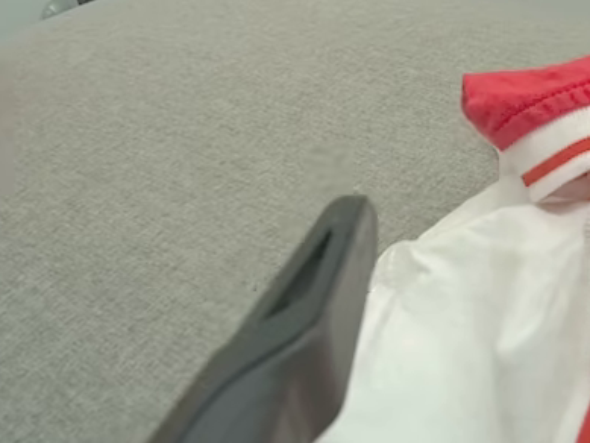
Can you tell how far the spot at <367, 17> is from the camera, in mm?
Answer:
Estimated at 452 mm.
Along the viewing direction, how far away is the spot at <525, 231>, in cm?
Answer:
18.1 cm or so.
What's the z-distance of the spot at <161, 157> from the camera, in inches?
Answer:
About 13.9 in from the camera.
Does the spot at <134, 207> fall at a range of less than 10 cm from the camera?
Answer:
No.
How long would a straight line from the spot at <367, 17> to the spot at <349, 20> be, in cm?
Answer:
Close to 1.1 cm.
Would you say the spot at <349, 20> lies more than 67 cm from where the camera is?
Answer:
No.
